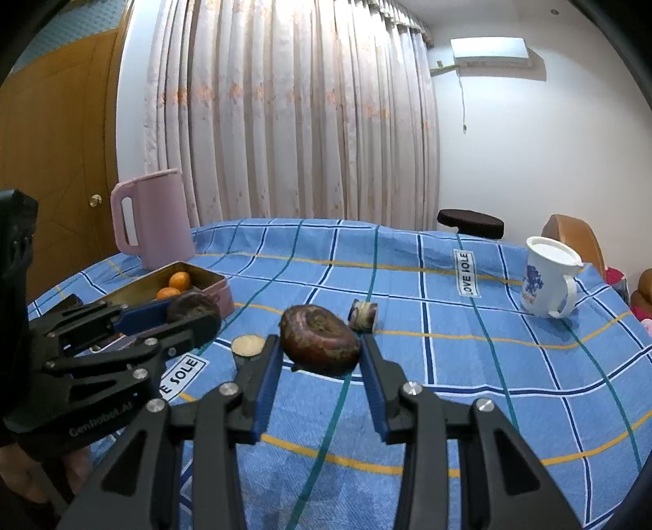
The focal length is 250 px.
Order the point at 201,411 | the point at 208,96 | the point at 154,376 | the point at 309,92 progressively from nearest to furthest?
the point at 201,411 → the point at 154,376 → the point at 208,96 → the point at 309,92

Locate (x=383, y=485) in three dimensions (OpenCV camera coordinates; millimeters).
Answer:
(41, 131, 114)

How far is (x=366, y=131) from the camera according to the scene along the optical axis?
1.523 metres

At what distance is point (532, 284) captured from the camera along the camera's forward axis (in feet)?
0.838

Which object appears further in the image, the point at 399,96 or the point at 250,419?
the point at 399,96

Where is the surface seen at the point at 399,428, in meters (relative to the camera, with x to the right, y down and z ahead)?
(0.024, 0.045, 0.062)

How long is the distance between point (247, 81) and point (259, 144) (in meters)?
0.379

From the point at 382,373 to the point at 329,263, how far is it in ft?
1.160

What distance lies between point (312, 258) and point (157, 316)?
328 millimetres

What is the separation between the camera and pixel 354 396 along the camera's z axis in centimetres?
18.8

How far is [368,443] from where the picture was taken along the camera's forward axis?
14.7cm

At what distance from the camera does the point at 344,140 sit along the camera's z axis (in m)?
1.414

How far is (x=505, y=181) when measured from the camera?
1743 millimetres

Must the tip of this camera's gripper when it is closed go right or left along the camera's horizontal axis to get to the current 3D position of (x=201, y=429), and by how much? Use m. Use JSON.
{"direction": "left", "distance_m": 0.034}

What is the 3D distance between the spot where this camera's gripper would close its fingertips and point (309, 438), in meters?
0.082

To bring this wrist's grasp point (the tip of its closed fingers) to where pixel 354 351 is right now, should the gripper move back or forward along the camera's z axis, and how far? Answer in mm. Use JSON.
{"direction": "back", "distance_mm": 22}

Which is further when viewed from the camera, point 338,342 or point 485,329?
point 485,329

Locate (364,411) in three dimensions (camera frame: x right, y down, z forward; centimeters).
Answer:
(3.6, 10.3, 17.4)

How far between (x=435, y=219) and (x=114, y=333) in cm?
270.5

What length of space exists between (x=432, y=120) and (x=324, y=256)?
238.7 centimetres

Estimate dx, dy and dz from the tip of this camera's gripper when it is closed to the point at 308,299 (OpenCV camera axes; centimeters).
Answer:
(-1.4, -0.9, 20.9)

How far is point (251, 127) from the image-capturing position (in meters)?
1.082

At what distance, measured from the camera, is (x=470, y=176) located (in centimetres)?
200.4

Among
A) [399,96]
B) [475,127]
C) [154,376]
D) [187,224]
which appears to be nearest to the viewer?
[154,376]

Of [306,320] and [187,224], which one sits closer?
[306,320]

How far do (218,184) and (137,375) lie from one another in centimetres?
116.9

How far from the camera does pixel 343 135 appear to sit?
54.91 inches
